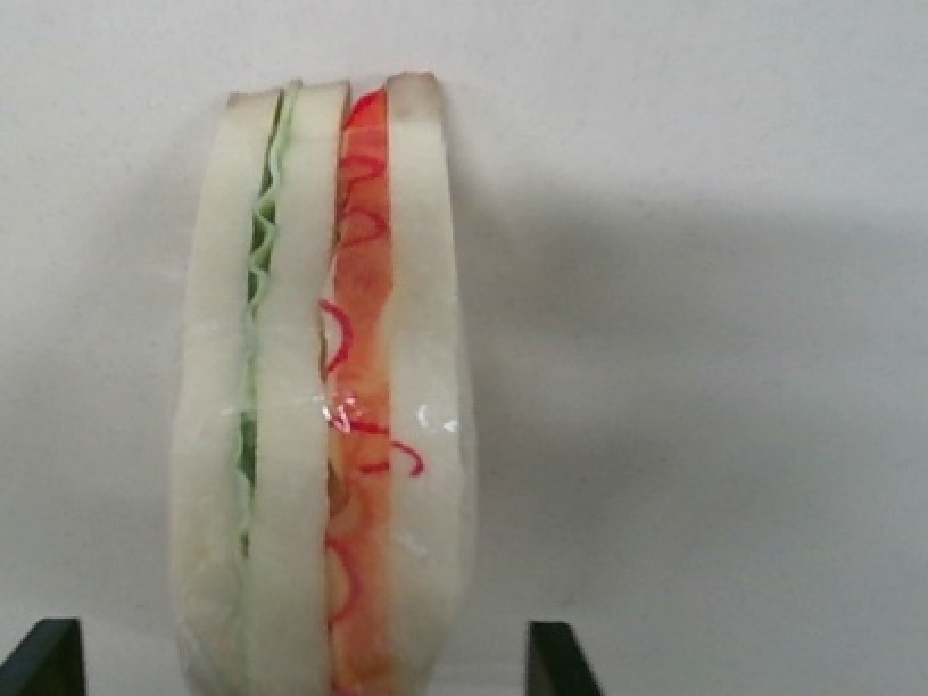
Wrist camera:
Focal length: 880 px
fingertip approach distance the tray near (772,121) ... 5 cm.
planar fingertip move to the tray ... Right by 10 cm, up by 10 cm.
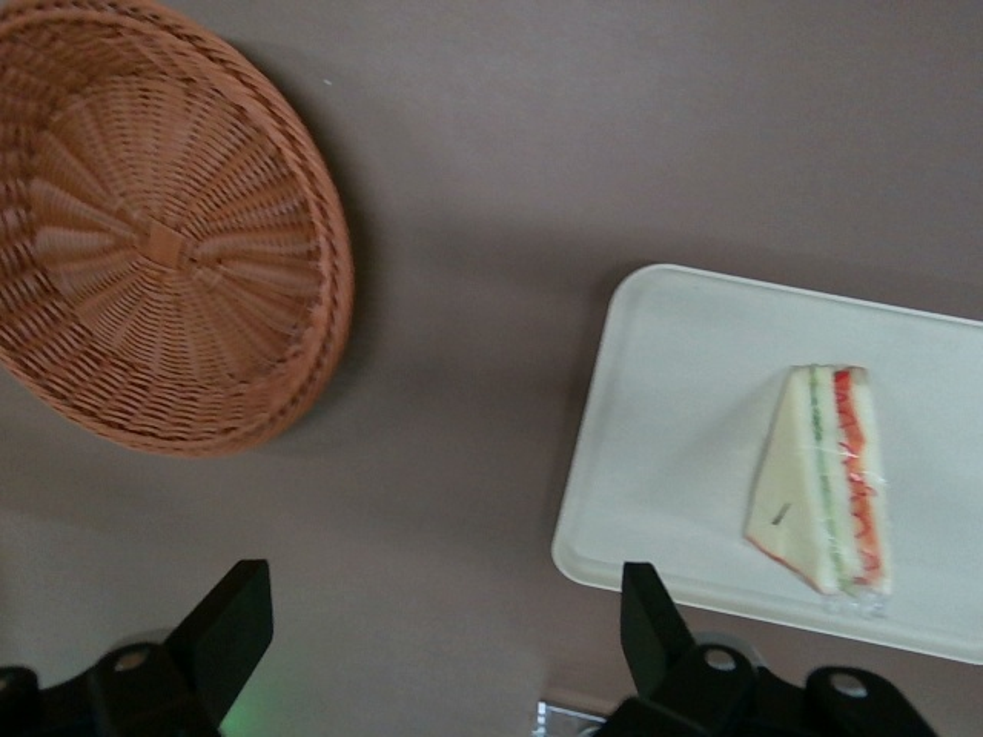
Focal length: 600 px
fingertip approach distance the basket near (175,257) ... 28 cm.
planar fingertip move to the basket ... Left by 21 cm, up by 9 cm.
